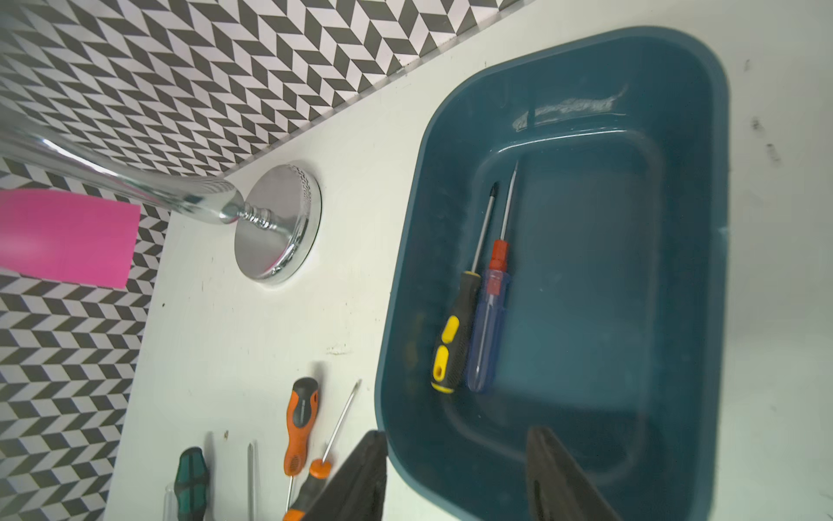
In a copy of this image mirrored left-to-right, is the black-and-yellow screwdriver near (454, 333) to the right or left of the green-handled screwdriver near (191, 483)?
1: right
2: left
2
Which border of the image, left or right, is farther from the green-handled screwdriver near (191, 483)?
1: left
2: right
2
